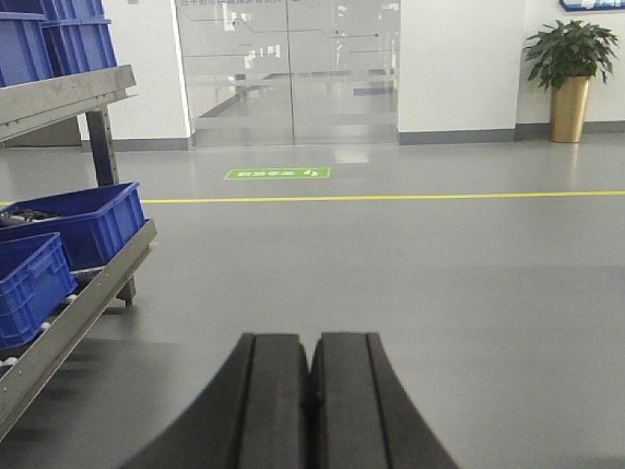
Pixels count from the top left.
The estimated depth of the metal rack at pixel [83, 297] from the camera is 1.44 metres.
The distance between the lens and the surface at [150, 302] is 2.11 metres.
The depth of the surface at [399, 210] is 2.99 metres.
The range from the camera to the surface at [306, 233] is 2.71 metres.
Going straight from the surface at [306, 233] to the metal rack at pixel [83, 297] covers 1.41 metres.
